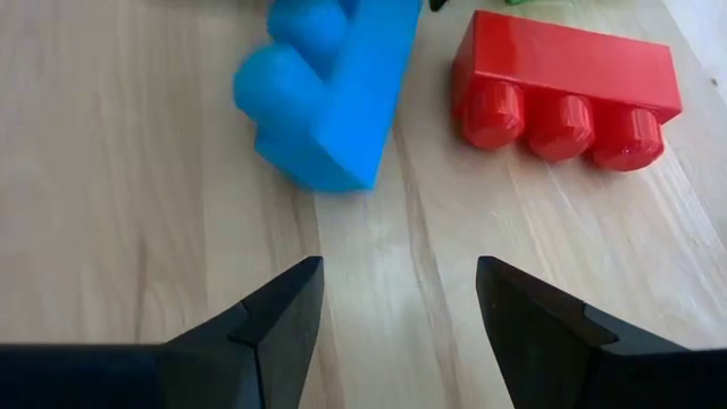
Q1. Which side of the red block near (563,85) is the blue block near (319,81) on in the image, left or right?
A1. left

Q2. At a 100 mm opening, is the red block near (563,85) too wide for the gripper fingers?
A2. No

